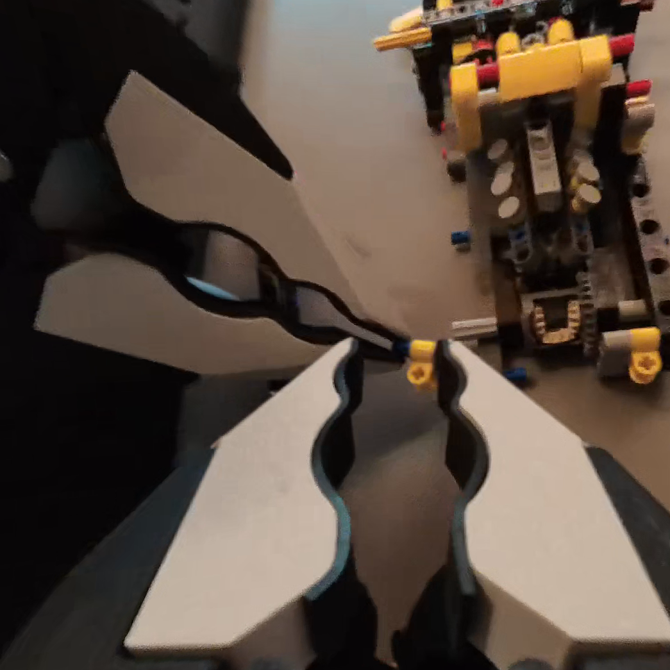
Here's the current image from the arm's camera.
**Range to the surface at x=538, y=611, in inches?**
~2.3 in.

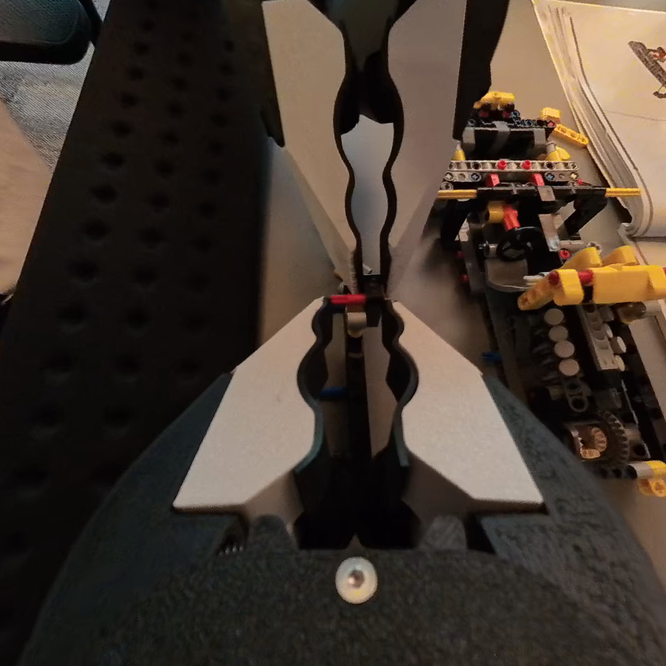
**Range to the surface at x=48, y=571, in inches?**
~5.0 in.

